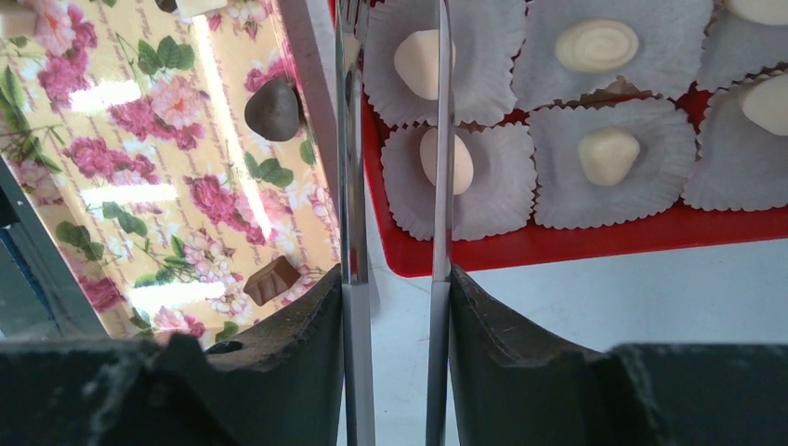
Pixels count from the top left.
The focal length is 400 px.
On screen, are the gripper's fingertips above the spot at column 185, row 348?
yes
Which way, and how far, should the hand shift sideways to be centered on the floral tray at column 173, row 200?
154 millimetres left
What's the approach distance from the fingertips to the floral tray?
105 millimetres
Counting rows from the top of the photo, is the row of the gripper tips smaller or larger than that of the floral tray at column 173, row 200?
larger
